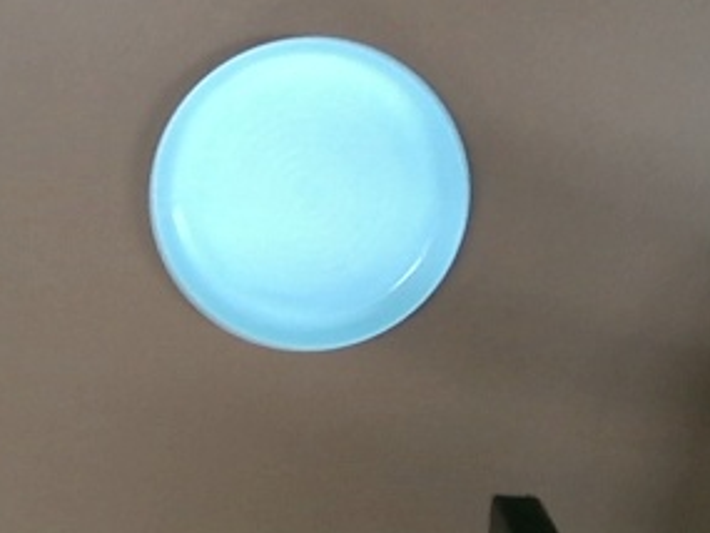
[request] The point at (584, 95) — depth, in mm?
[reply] About 587 millimetres
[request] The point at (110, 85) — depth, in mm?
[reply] About 559 millimetres
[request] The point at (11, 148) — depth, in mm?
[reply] About 562 millimetres
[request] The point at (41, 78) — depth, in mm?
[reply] About 554 millimetres
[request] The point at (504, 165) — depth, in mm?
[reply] About 593 millimetres
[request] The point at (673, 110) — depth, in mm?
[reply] About 595 millimetres
